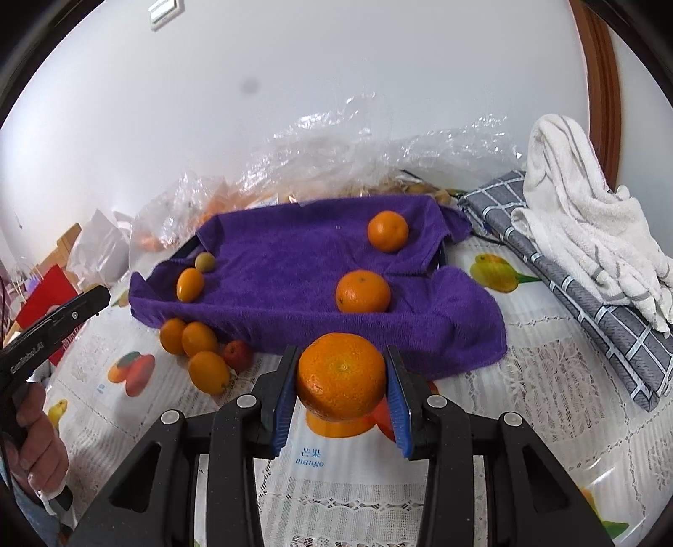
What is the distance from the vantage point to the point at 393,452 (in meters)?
0.122

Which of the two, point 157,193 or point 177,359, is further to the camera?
point 157,193

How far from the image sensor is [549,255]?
17.8cm

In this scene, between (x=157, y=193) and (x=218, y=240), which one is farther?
(x=157, y=193)

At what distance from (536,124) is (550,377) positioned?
0.300 meters

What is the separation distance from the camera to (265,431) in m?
0.068

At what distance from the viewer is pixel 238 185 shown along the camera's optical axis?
398mm

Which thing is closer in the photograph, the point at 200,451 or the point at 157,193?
the point at 200,451

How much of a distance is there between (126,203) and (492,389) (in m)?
0.833

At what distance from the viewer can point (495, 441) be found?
0.061 metres

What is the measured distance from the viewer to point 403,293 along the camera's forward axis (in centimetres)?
20.9

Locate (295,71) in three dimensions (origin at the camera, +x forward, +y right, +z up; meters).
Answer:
(0.306, -0.074, 0.347)

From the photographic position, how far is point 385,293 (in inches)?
7.41

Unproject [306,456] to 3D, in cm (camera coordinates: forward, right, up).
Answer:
(12.7, -2.0, -9.8)

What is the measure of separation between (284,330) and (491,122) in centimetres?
35.3

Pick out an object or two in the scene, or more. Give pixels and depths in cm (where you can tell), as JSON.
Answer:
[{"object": "small greenish fruit", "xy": [205, 261], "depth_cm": 29.0}, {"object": "small red fruit", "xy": [238, 354], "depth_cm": 17.5}, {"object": "white towel", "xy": [589, 235]}, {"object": "small oval orange fruit", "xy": [190, 285], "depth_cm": 24.9}, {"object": "folded grey checked cloth", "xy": [589, 303]}, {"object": "counter", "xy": [547, 378], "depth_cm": 12.7}]

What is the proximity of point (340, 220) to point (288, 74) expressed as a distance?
273 millimetres

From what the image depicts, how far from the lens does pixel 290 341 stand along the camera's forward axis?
17.9 cm
